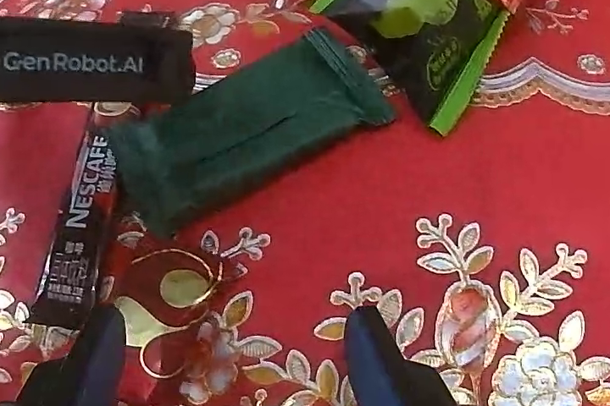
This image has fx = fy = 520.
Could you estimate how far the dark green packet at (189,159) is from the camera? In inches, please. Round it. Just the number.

7

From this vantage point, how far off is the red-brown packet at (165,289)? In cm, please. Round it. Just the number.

17

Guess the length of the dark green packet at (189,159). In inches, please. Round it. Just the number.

4

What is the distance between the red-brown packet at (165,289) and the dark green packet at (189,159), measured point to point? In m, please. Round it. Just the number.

0.05

